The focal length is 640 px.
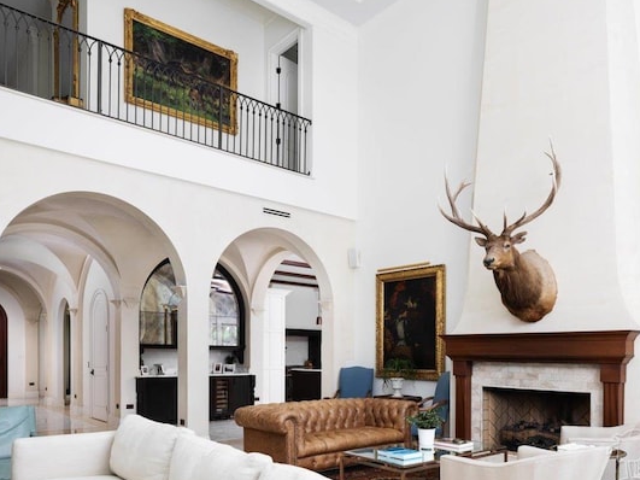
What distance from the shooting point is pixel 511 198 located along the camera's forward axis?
6.98 meters

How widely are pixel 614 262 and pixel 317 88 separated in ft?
17.1

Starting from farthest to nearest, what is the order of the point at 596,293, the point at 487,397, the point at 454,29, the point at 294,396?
the point at 294,396, the point at 454,29, the point at 487,397, the point at 596,293

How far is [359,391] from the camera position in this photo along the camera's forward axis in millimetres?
8975

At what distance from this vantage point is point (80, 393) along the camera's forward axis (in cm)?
1323

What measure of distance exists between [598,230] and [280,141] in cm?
541

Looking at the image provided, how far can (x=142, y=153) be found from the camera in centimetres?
746

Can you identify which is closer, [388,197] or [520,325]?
[520,325]

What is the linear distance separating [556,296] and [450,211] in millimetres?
2290

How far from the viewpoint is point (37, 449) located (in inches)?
184

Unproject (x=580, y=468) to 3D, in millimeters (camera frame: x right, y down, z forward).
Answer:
(1566, 1374, 3811)

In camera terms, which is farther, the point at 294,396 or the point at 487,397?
the point at 294,396

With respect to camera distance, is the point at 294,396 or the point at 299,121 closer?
the point at 299,121

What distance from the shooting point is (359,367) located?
9.23 meters

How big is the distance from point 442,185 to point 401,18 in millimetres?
2679

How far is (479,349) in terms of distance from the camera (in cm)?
698

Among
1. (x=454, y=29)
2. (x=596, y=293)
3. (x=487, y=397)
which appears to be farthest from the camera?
(x=454, y=29)

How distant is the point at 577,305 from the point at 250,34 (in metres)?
7.14

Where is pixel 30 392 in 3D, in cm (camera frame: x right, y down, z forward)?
(-778, 411, 1744)

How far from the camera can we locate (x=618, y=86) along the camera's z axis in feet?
20.6

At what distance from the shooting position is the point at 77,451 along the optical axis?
4.84 meters

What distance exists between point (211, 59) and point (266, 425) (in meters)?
6.01

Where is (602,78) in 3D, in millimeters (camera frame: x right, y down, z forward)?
(2807, -1601, 6310)
